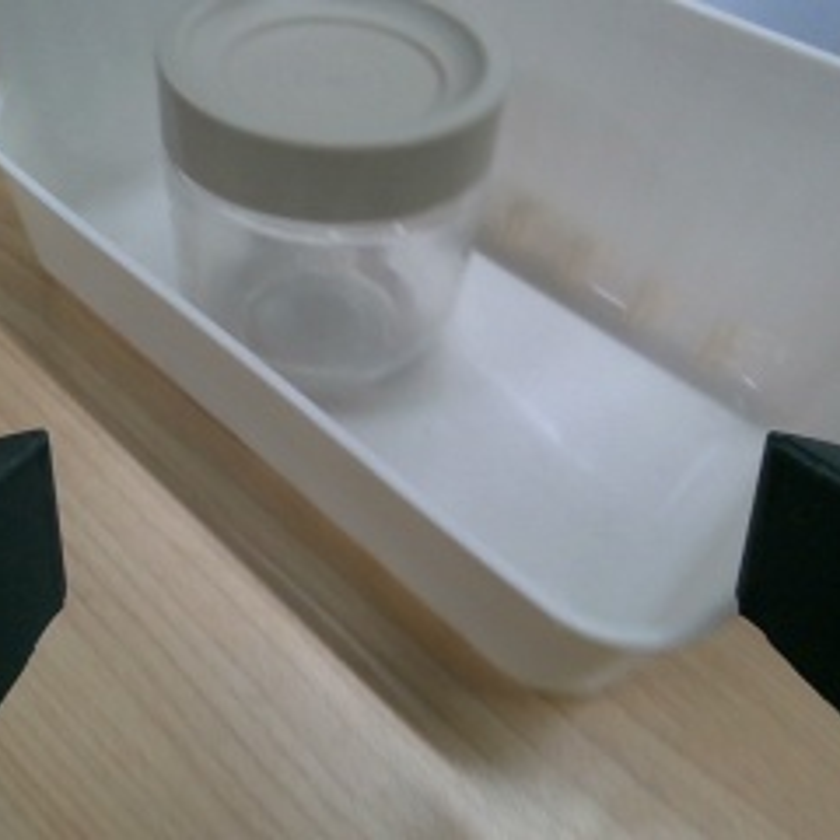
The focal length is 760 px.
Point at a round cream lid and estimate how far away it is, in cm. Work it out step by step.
Location: (330, 96)
Edges: (162, 110), (498, 110)
Size in pixels = 498 - 162 = 336 px
True size ≈ 7.2 cm
Distance from the camera = focal length × true size / size in pixels = 760 × 7.2 / 336 = 16.3 cm
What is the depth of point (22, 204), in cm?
21.0
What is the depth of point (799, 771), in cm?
16.7
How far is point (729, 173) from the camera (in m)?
0.206
